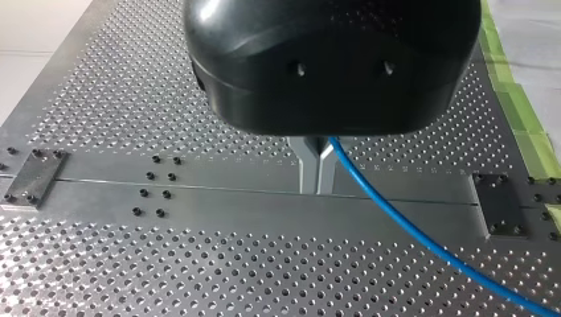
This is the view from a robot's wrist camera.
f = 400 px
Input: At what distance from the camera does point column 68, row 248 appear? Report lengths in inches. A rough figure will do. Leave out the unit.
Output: 19
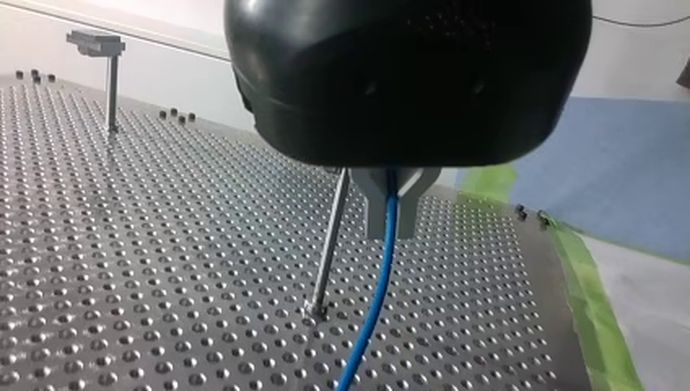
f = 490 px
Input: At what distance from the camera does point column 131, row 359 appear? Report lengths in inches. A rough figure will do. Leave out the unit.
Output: 11
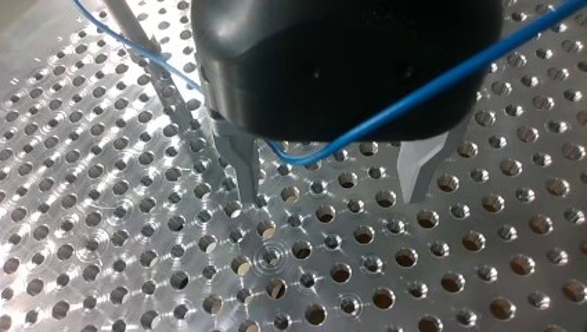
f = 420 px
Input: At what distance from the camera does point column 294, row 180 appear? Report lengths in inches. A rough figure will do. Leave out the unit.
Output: 8
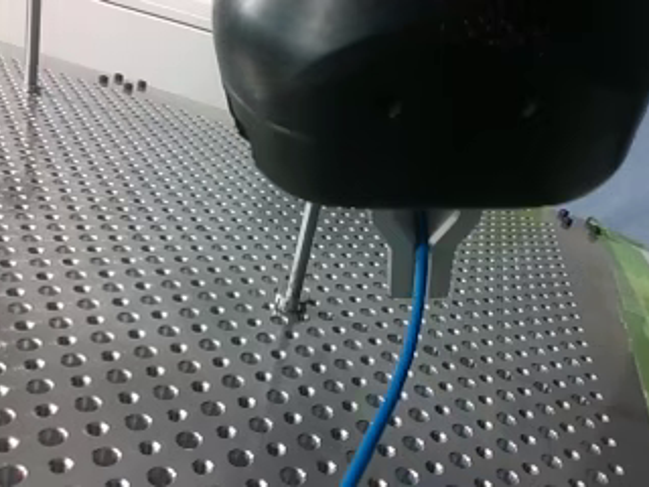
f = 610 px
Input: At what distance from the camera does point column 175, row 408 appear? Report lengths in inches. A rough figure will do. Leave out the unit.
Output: 10
